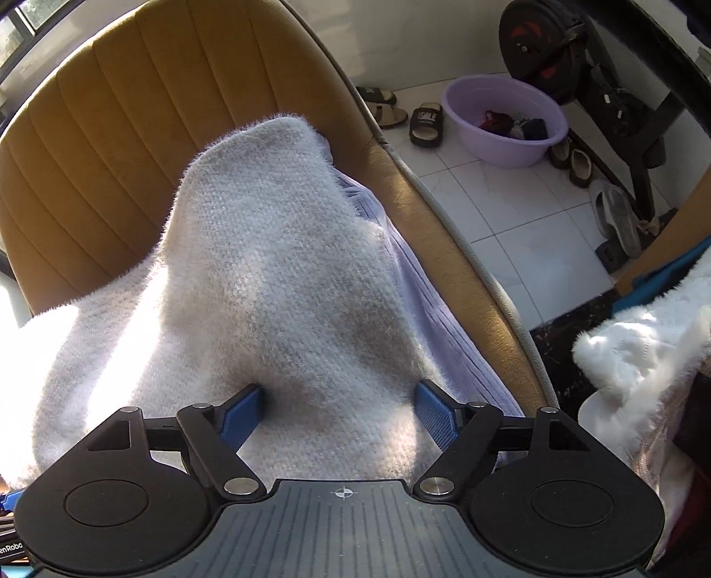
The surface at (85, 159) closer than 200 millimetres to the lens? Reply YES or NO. NO
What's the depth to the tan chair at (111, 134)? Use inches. 9.2 inches
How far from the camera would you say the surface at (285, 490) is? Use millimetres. 57 millimetres
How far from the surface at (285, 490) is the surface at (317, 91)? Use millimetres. 287 millimetres
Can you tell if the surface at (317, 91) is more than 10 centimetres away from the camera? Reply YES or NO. YES
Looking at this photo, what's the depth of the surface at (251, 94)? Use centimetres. 24.0 centimetres
